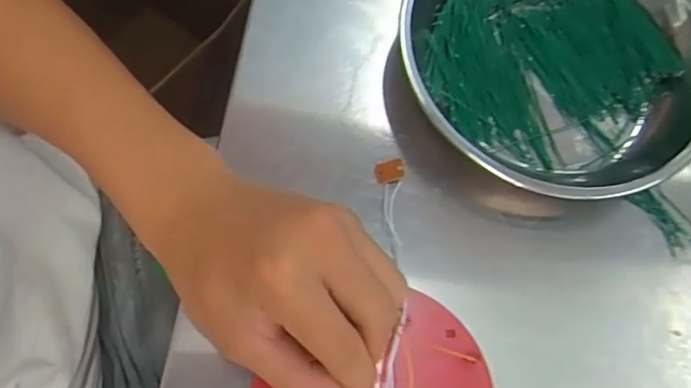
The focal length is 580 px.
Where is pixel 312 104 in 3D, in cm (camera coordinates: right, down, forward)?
(-2.1, -5.7, 36.7)

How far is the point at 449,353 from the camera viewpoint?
1.014 ft

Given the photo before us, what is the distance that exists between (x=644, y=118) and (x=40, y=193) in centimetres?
39.8

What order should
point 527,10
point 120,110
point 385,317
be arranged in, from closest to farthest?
point 385,317
point 120,110
point 527,10

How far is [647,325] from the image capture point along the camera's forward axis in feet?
1.079

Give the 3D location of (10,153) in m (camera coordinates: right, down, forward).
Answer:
(-0.225, -0.028, 0.390)

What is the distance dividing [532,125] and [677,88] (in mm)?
91

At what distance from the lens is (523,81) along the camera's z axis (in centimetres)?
36.4

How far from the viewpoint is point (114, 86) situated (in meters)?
0.312

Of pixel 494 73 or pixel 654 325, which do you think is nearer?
pixel 654 325

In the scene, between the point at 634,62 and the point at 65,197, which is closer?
the point at 634,62

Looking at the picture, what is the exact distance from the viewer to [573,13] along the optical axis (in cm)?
37.6

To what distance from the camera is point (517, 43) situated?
37.3cm

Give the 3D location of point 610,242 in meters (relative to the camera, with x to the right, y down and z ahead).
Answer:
(0.158, 0.029, 0.347)

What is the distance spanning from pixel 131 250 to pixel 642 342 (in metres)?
0.354

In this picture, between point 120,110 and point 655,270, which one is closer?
point 120,110

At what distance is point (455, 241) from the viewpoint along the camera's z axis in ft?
1.166

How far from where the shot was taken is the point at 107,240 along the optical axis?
0.444 m

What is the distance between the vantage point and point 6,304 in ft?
1.181

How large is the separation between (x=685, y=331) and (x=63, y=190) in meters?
0.404

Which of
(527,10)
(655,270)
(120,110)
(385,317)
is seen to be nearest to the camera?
(385,317)

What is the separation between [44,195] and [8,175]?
2.5 centimetres

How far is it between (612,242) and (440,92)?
0.136 meters
